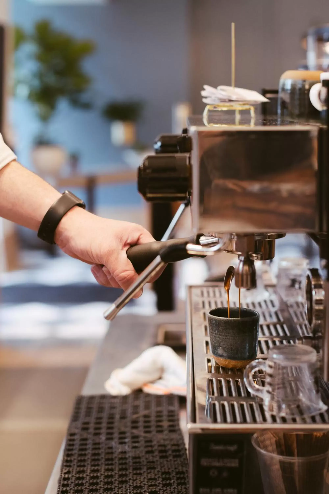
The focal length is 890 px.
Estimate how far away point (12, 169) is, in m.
1.368
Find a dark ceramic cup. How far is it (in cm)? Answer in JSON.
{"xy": [233, 336], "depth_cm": 115.7}
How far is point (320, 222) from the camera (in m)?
1.014
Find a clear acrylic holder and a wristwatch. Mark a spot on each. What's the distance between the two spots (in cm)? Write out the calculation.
Clear acrylic holder: pixel (227, 108), depth ≈ 125.1 cm
Wristwatch: pixel (57, 215), depth ≈ 129.2 cm
Offset across the image ≈ 28.7 cm
Depth offset = 129.2 - 125.1 = 4.1 cm
Straight-line distance = √(offset across the image² + depth offset²) = √(28.7² + 4.1²) = 29.0 cm
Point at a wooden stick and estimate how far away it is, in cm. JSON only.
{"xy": [233, 53], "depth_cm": 128.1}
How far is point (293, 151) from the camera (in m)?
1.007
